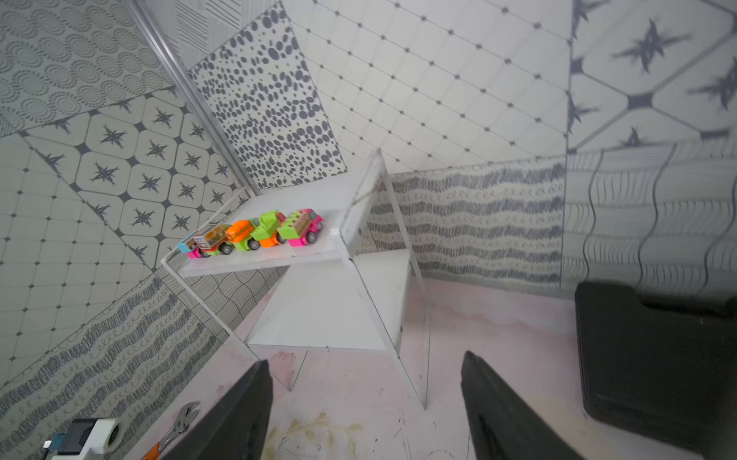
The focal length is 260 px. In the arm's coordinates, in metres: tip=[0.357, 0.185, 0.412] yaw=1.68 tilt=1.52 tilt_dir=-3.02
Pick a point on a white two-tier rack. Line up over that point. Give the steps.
White two-tier rack: pixel (326, 311)
Going straight down, the gripper lands: below the picture
Gap right in the picture ~ -0.143 m
Gap up in the picture ~ 0.264 m
Picture right, in the arm's axes = (cos(yaw), sin(yaw)) = (cos(1.68), sin(1.68)) = (-0.109, 0.994)
Picture up, in the arm's axes = (-sin(yaw), cos(yaw)) = (-0.994, -0.109)
Move = gap right * picture right + gap up * picture up = -0.143 * (-0.109, 0.994) + 0.264 * (-0.994, -0.109) = (-0.247, -0.171) m
New position = tip + move = (0.357, 0.185) + (-0.247, -0.171) = (0.110, 0.014) m
Length of the move = sqrt((-0.247)**2 + (-0.171)**2) = 0.300 m
Lined up before moving (within 0.02 m)? 0.300 >= 0.02, so no
